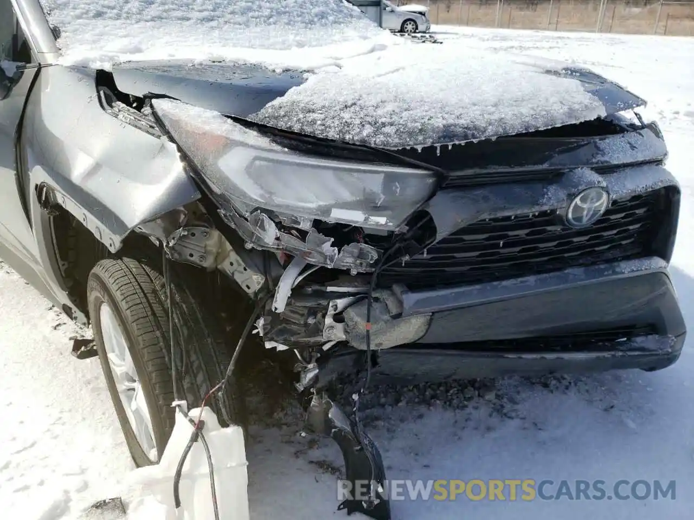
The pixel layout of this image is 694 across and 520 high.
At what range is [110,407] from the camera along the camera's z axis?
247 centimetres

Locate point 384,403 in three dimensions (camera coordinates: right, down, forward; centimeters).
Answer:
(15, 59, 243)

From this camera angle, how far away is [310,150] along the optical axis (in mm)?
1631

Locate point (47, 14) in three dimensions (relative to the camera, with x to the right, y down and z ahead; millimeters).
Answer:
(-1194, -982, 2379)

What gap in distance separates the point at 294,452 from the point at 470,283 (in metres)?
0.93

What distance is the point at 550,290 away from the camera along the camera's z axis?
188 centimetres

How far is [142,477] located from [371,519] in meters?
0.74

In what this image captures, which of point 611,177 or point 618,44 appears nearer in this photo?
point 611,177

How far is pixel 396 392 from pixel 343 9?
8.20 ft

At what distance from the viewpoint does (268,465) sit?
6.97ft

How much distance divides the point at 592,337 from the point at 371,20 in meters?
2.73

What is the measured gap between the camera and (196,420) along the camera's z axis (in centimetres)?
165

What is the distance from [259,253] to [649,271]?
136cm

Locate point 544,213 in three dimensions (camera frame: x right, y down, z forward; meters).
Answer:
(0.61, -0.14, 1.83)

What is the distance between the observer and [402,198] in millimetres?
1599

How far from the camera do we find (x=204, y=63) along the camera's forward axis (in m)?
2.17

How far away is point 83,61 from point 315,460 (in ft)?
5.48

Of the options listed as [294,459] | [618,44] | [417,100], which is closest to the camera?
[417,100]

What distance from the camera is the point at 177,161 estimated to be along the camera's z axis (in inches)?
65.7

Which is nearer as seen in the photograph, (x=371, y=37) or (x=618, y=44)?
(x=371, y=37)

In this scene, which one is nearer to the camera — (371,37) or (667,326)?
(667,326)

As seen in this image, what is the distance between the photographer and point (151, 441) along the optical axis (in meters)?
1.98

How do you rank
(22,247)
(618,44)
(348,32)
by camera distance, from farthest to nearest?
(618,44), (348,32), (22,247)
